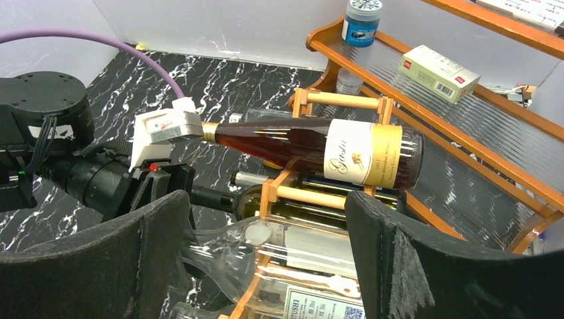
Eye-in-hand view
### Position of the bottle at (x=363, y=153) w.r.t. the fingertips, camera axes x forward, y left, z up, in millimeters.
(169, -97, 28)

